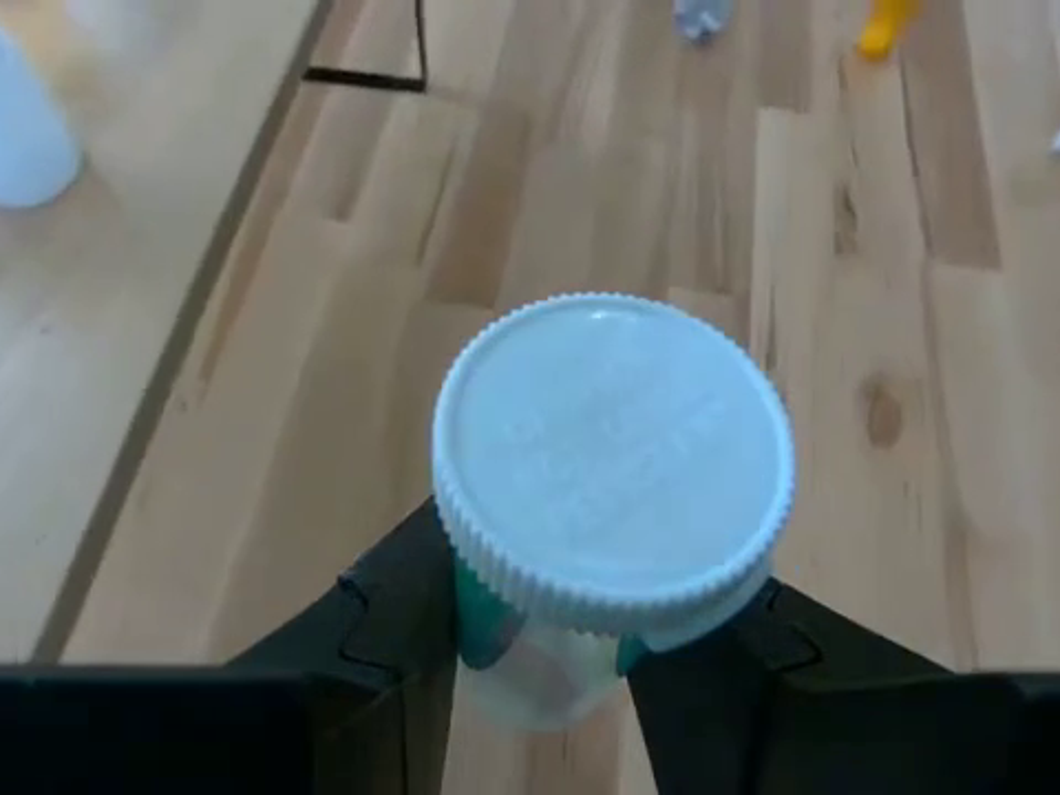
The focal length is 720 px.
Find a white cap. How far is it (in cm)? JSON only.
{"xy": [617, 462], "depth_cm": 6.1}
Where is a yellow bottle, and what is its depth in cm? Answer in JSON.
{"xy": [882, 45], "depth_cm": 44.9}
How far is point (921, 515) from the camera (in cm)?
32.7
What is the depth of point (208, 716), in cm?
3.4
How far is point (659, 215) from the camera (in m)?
0.405
